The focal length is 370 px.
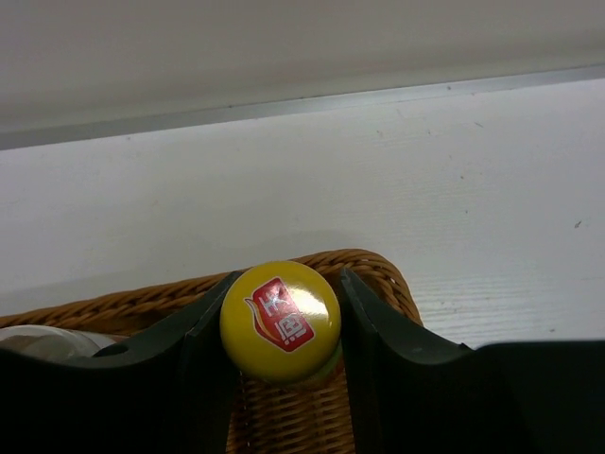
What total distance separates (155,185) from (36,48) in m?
0.151

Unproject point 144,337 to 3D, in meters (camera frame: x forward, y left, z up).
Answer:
(0.085, 0.037, -0.024)

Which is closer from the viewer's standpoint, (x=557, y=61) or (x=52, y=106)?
(x=557, y=61)

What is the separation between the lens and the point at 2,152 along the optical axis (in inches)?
15.11

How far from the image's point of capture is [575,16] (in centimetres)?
31.7

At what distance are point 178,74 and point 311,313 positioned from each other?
329 mm

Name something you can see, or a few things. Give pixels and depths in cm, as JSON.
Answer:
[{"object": "red sauce bottle", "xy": [281, 320], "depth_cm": 10.3}, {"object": "metal strip", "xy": [378, 99], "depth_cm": 36.0}]

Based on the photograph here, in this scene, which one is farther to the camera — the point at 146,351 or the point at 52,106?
the point at 52,106

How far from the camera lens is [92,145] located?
0.375 meters

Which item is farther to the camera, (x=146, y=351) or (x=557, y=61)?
(x=557, y=61)

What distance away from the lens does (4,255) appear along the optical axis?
13.39 inches

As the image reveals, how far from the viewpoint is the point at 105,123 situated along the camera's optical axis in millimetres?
388

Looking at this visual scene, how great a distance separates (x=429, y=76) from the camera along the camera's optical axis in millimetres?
366

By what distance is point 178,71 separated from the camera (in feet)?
1.157

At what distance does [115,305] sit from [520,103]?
1.248 ft

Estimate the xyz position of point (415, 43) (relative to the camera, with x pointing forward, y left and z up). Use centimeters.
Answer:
(33.6, -10.1, 17.0)

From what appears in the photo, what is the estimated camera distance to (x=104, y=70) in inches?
13.55

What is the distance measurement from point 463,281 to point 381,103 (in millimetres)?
183
